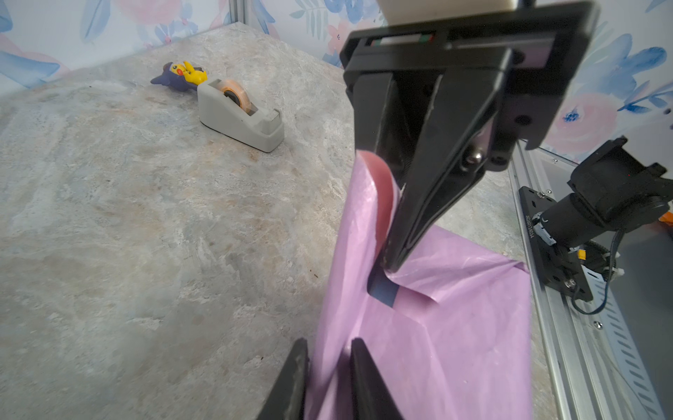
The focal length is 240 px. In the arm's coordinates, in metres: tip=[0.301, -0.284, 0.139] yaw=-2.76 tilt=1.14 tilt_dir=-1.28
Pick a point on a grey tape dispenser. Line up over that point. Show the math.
Grey tape dispenser: at (240, 116)
Spot straight below the gripper: (329, 351)
Error right in the image: about -0.104 m
Error up in the image: about 0.283 m
Image right, in the arm's axes = (cos(yaw), sin(yaw)) = (cos(-2.76), sin(-2.76)) = (-0.928, -0.372)
Image up, in the arm's axes = (-sin(yaw), cos(yaw)) = (0.372, -0.928)
Move = error right * image right + error up * image up = -0.104 * (-0.928, -0.372) + 0.283 * (0.372, -0.928) = (0.202, -0.224) m
New position = tip + move = (0.301, -0.284) + (0.202, -0.224) = (0.503, -0.508) m
Distance to move = sqrt(0.202^2 + (-0.224)^2) = 0.302 m
Lined up before moving (within 0.02 m)? 0.302 >= 0.02, so no
